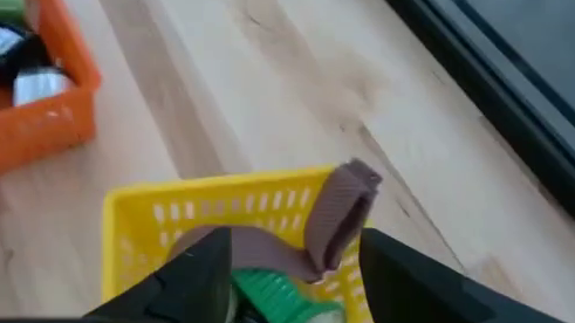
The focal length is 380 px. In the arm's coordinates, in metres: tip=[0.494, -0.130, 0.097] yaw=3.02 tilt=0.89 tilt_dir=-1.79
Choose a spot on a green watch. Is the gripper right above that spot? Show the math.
Green watch: at (308, 322)
Going straight down, the gripper lands at: (267, 296)
Offset right in the picture ≈ 0.019 m
Offset up in the picture ≈ -0.009 m
Picture right, in the arm's axes = (cos(yaw), sin(yaw)) = (cos(3.02), sin(3.02)) = (-0.993, 0.121)
Picture up, in the arm's axes = (-sin(yaw), cos(yaw)) = (-0.121, -0.993)
Move = offset right × picture right + offset up × picture up = 0.019 × (-0.993, 0.121) + (-0.009) × (-0.121, -0.993) = (-0.018, 0.011) m
Goal = tip + move = (0.494, -0.130) + (-0.018, 0.011) = (0.476, -0.119) m
Length of the move = √((-0.018)² + 0.011²) = 0.021 m
Lined up (within 0.02 m)? 0.021 ≥ 0.02, so no
